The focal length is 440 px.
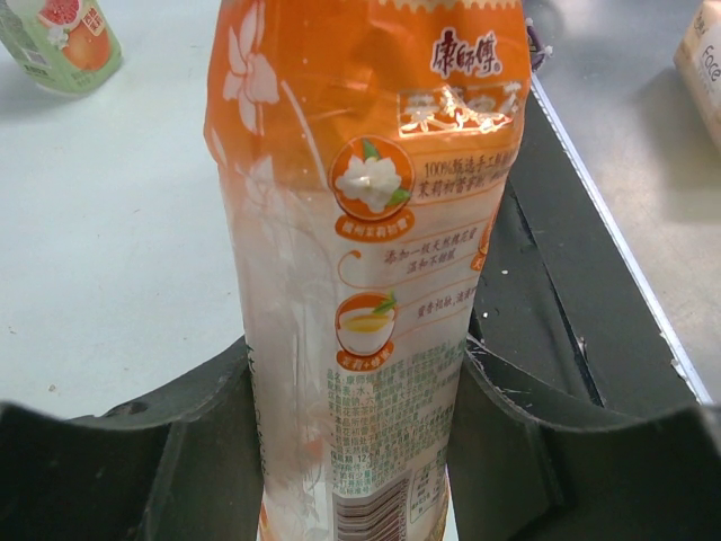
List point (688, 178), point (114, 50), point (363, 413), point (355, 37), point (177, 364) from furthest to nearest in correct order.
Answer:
point (114, 50)
point (688, 178)
point (177, 364)
point (363, 413)
point (355, 37)

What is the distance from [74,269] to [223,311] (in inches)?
4.87

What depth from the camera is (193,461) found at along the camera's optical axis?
7.0 cm

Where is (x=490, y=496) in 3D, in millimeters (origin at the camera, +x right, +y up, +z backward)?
(24, -43, -84)

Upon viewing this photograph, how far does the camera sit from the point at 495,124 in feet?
0.24

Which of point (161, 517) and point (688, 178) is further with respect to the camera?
point (688, 178)

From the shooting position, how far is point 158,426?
2.42 inches

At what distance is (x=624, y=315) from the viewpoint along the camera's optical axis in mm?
297

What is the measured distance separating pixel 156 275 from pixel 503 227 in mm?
263

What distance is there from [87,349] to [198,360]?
3.08 inches

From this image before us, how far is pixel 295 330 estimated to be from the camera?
0.277 ft

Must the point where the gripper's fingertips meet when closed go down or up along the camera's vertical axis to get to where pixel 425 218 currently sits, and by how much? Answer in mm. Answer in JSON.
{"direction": "up", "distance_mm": 27}

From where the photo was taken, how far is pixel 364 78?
0.06 meters

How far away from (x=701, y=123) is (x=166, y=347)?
483 mm

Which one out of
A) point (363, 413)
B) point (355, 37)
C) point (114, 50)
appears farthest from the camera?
point (114, 50)

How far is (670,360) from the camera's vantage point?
28.0 centimetres

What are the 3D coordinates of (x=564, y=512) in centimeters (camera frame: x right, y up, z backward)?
(2.7, -3.2, -5.8)

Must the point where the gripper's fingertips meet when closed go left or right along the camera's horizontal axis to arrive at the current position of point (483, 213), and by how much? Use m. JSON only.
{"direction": "right", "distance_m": 0.024}

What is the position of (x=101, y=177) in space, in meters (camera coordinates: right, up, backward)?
(-0.225, 0.083, -0.374)

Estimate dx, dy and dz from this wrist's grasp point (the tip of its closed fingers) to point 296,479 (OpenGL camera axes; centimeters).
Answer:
(-1.5, -3.2, 4.3)

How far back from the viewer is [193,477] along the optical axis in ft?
0.23

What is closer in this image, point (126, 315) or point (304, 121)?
point (304, 121)

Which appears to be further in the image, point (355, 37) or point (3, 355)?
point (3, 355)

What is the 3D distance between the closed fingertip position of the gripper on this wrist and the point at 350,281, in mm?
76

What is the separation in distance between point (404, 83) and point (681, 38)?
1.796 ft

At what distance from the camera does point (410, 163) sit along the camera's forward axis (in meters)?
0.07

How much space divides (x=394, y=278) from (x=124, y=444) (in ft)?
0.15
